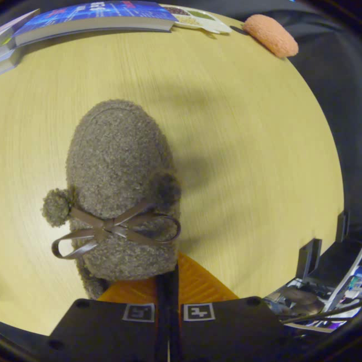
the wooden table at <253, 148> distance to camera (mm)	213
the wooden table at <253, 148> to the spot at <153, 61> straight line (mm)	186
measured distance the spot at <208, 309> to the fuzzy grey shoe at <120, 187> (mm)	83
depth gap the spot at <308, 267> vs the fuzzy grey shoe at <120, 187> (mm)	120
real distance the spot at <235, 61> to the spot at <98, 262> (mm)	366
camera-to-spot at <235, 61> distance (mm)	244
